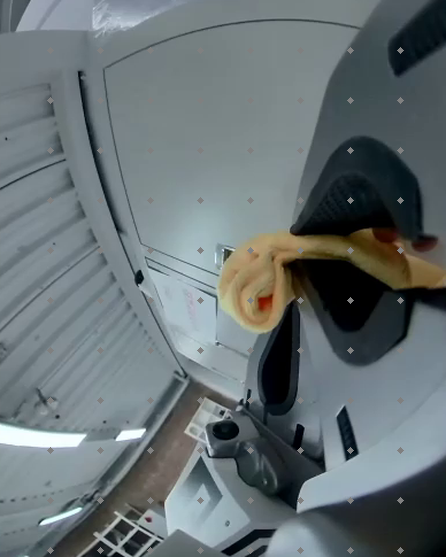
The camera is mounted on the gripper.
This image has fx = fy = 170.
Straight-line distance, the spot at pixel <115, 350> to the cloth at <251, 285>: 2.47 m.
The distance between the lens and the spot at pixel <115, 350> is 1.94 m.
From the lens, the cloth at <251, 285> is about 0.10 m away.
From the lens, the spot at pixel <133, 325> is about 2.14 m away.
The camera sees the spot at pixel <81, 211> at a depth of 0.98 m.
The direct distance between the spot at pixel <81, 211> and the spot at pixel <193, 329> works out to 1.25 m.
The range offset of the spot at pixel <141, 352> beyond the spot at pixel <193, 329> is 2.10 m.
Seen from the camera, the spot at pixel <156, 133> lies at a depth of 0.13 m.
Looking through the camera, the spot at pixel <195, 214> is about 0.19 m away.
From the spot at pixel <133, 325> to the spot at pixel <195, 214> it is 2.38 m.
